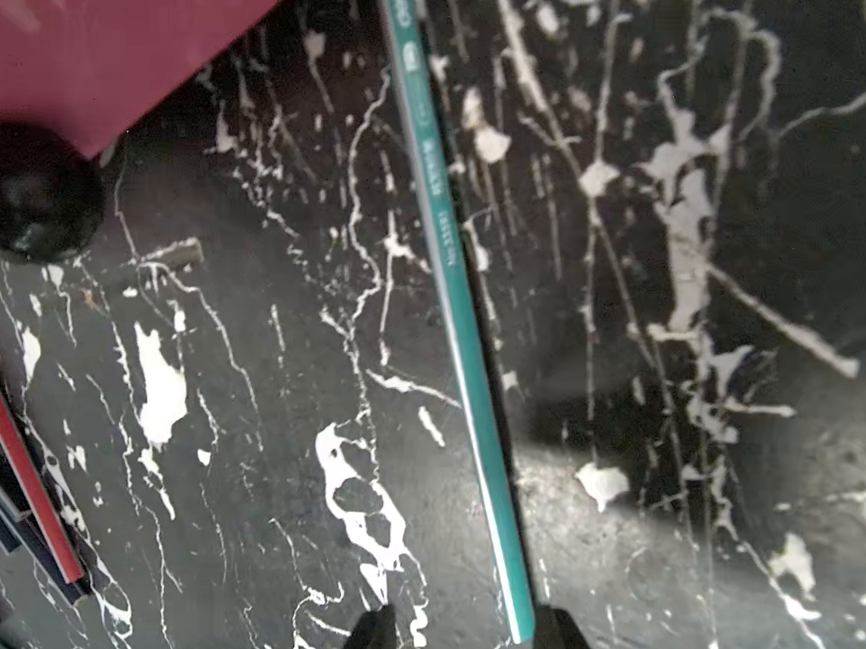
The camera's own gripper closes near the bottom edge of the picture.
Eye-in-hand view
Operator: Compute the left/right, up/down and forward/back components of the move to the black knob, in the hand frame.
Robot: left: 0.10m / up: 0.07m / forward: 0.05m
